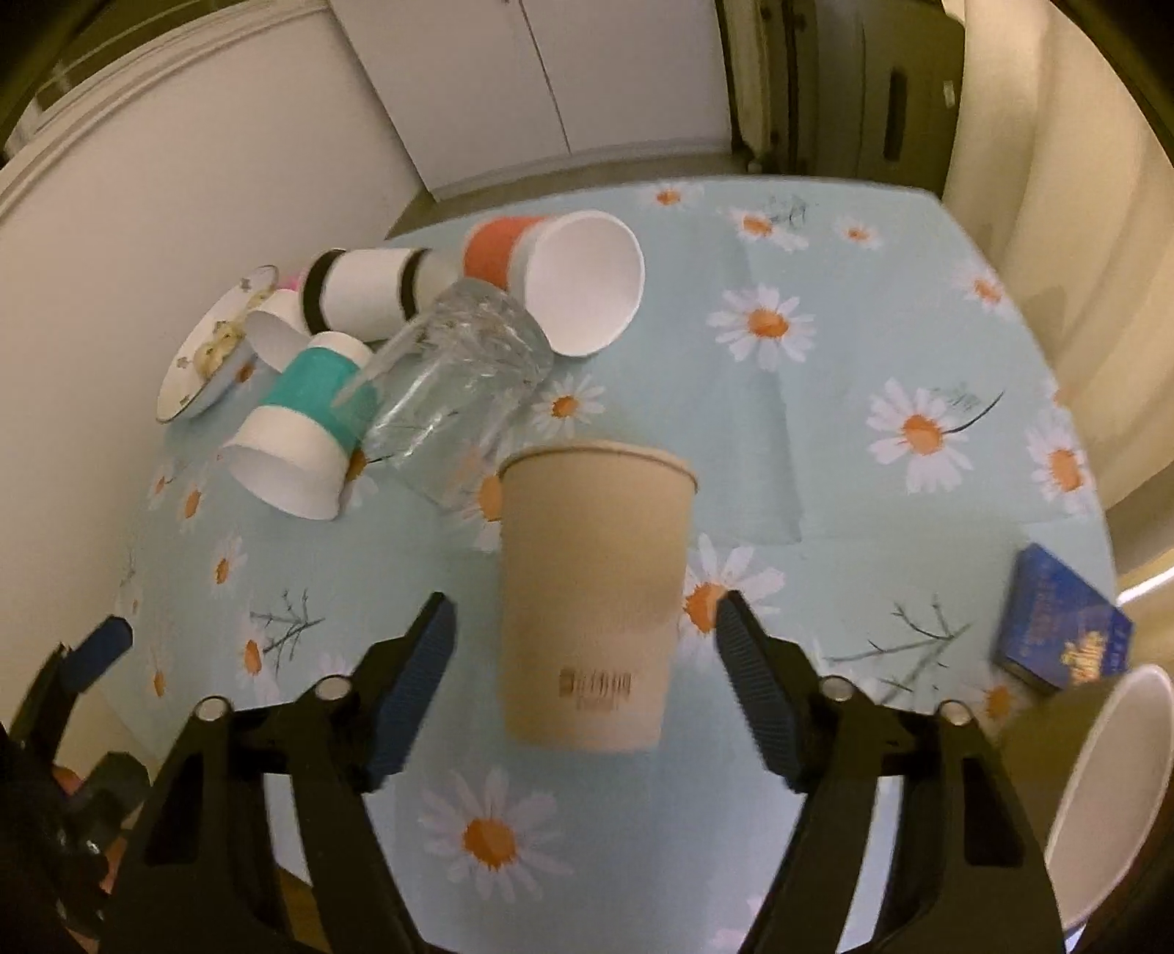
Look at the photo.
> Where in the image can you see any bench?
No bench in view, so I can't say.
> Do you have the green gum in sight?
No
